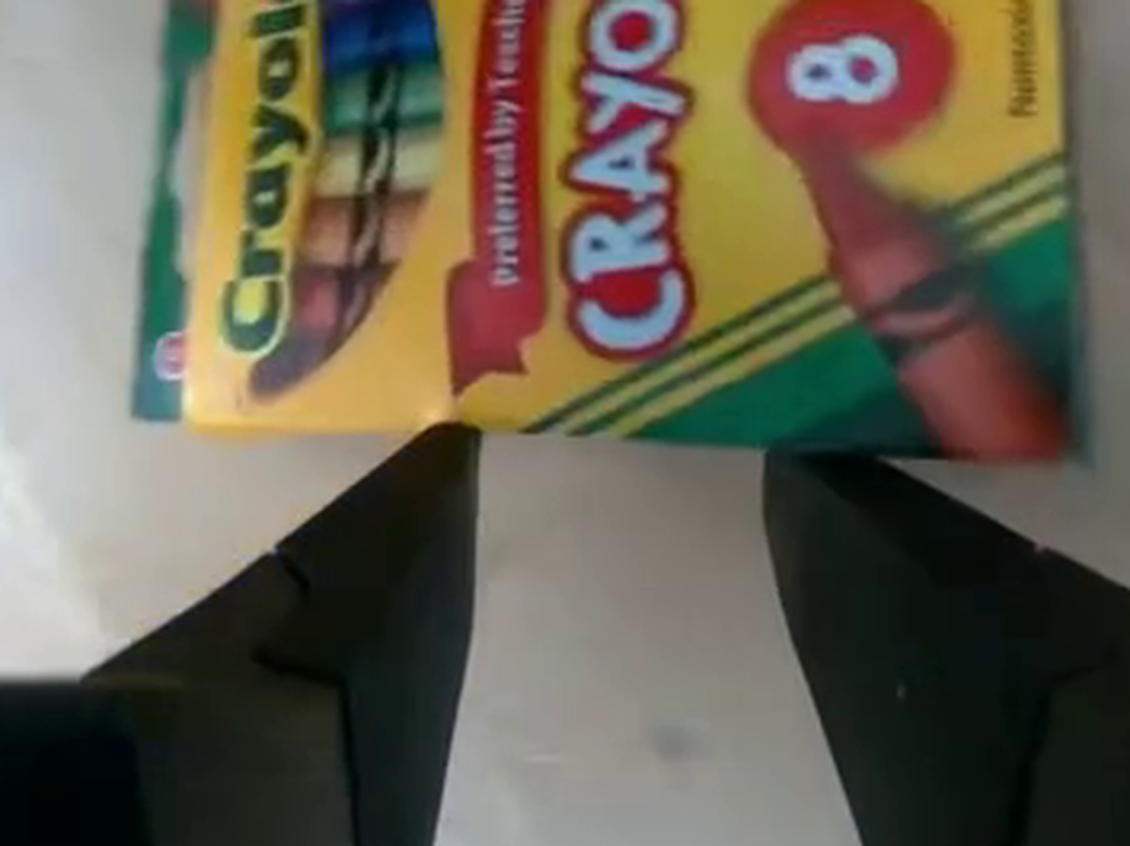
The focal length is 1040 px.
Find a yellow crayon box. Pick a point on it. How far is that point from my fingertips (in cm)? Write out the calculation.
Where the fingertips would meet: at (637, 464), depth ≈ 10.9 cm
Yellow crayon box: at (627, 183), depth ≈ 10.3 cm
Forward = object depth - fingertip depth = 10.3 - 10.9 = -0.6 cm
Right of the fingertips ≈ -0.2 cm
Down from the fingertips ≈ -2.9 cm
Total distance = √(forward² + right² + down²) = √((-0.6)² + (-0.2)² + (-2.9)²) = 3.0 cm
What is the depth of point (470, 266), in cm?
10.8
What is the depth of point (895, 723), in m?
0.078
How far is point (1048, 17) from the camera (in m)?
0.093
